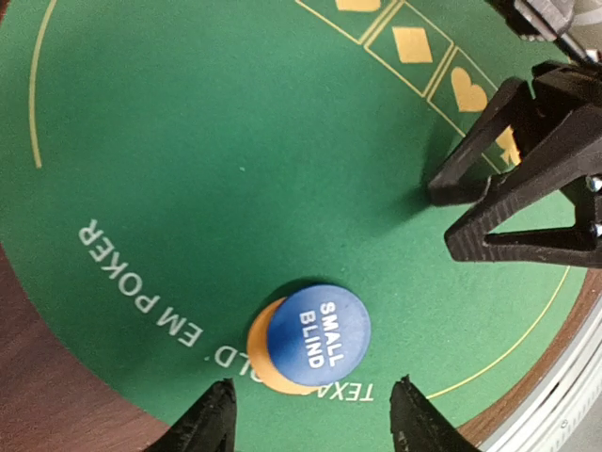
left or right to line up w/ the round orange disc @ [263, 363]?
Left.

How far should I advance the hand so its fingertips are level with the round orange disc @ [263, 363]? Roughly is fine.
34 millimetres.

